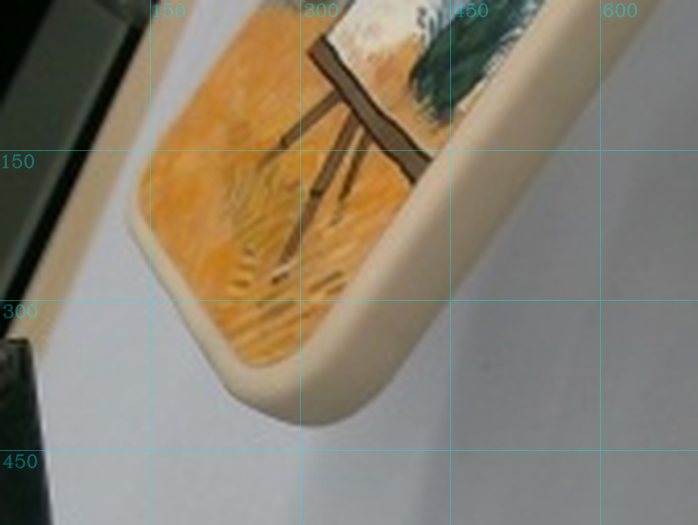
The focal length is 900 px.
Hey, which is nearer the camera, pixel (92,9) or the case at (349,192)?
The case at (349,192).

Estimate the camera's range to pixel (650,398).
0.186 m.

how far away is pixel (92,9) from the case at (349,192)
1.921 m.

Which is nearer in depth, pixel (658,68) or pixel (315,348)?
Pixel (315,348).

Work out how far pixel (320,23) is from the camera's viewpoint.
0.140 m.

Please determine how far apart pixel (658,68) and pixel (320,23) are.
0.119 m.

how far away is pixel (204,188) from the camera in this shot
0.145 m.

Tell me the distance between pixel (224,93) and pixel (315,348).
0.065 m.

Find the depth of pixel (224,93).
0.155 m.

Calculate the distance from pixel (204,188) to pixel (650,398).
0.104 m.

